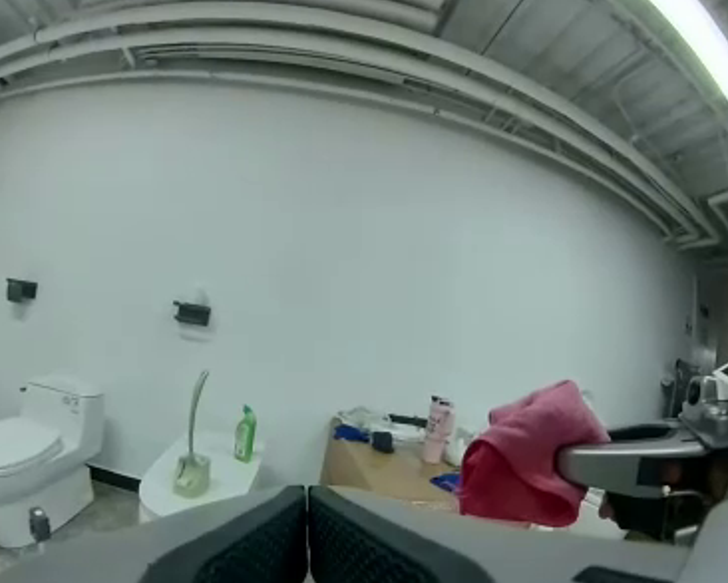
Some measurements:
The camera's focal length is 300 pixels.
Depth comparison of the surface at (567, 438) and the surface at (516, 170): the farther is the surface at (516, 170).
Depth comparison of the surface at (418, 112) and the surface at (267, 371): the farther is the surface at (418, 112).
Depth comparison of the surface at (404, 377) and the surface at (339, 532): the farther is the surface at (404, 377).
